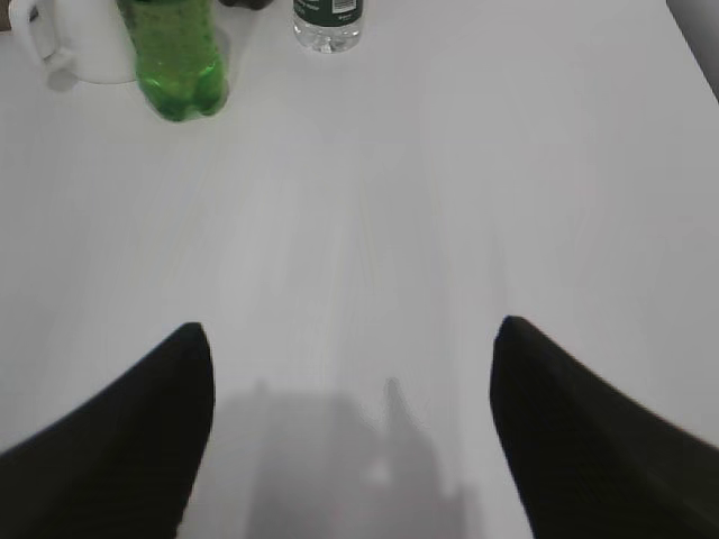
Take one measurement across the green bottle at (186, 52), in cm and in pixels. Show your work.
Physical span ≈ 5.3 cm
Endpoints: (136, 63), (216, 46)
Apparent span = √((216 − 136)² + (63 − 46)²) = 82 px
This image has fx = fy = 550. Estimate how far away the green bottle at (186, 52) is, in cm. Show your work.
Distance = focal length × physical span ÷ apparent span = 550 × 5.3 ÷ 82 = 35.5 cm
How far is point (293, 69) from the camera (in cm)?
44.6
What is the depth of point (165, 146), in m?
0.391
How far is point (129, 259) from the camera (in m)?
0.339
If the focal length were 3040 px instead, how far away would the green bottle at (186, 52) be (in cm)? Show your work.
Distance = focal length × physical span ÷ apparent span = 3040 × 5.3 ÷ 82 = 196.5 cm
